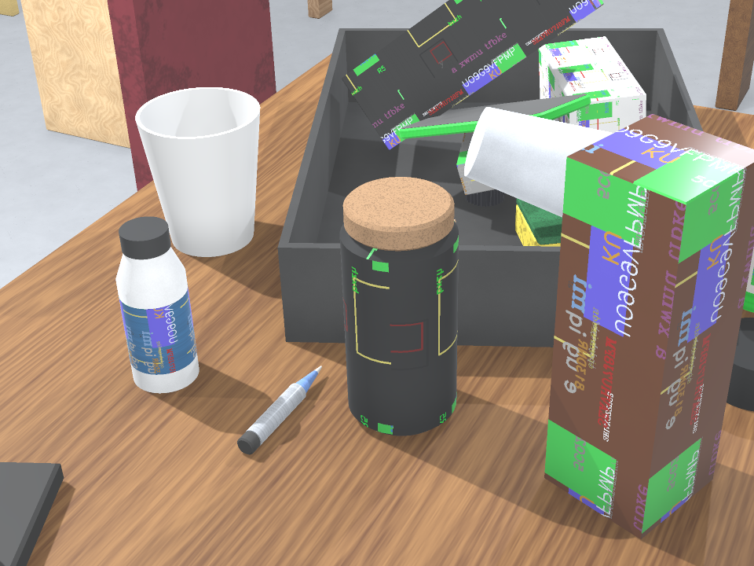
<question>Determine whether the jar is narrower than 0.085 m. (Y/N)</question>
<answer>Y</answer>
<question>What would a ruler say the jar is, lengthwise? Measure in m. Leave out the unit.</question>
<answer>0.154</answer>
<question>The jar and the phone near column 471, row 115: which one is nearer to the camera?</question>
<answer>jar</answer>
